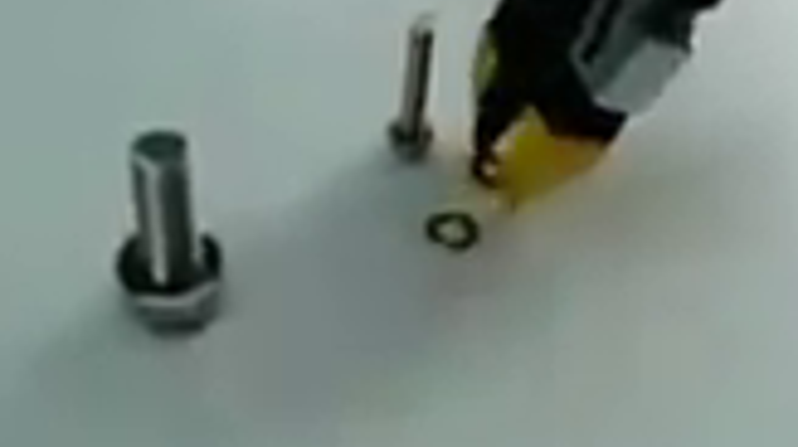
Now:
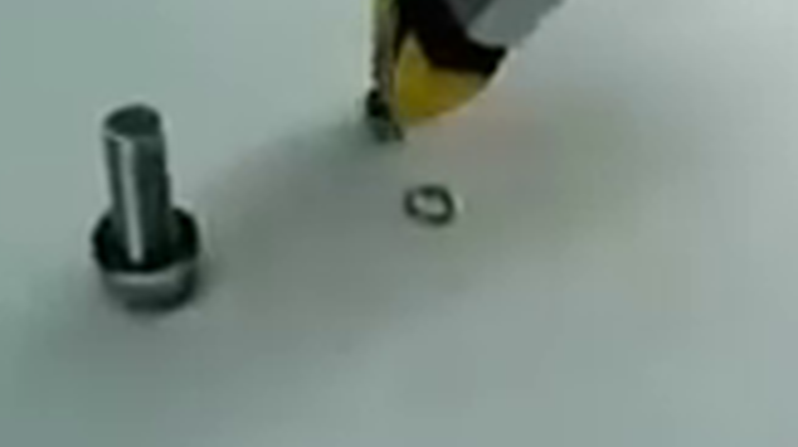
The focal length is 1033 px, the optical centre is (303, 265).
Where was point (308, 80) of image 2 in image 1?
[332, 106]
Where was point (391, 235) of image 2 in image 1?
[413, 260]
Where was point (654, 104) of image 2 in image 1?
[674, 134]
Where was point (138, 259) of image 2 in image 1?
[163, 282]
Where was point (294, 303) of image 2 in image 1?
[315, 328]
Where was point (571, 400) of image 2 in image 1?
[588, 428]
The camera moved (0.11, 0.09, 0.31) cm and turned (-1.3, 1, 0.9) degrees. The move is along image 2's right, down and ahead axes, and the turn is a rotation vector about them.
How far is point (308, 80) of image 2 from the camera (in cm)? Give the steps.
In image 1: (332, 106)
Lens distortion: small
With the camera's turn undone = (332, 106) rotated by (1.3, -1, -0.9) degrees = (311, 82)
Parallax in x = 311 - 308 = 3 px, too small to triangulate
Estimated depth: about 42.3 cm
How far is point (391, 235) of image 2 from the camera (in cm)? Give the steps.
In image 1: (413, 260)
Lens distortion: small
With the camera's turn undone = (413, 260) rotated by (1.3, -1, -0.9) degrees = (395, 235)
Parallax in x = 395 - 391 = 4 px, too small to triangulate
Estimated depth: about 36.6 cm
